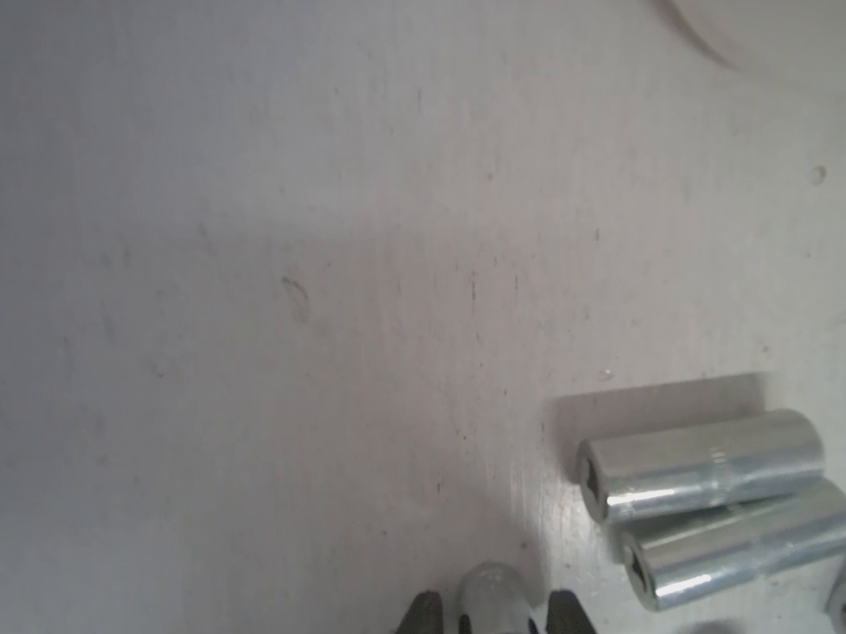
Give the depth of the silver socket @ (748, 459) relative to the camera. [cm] 8.8 cm from the camera.
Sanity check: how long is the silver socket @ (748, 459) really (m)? It's about 0.051 m long.
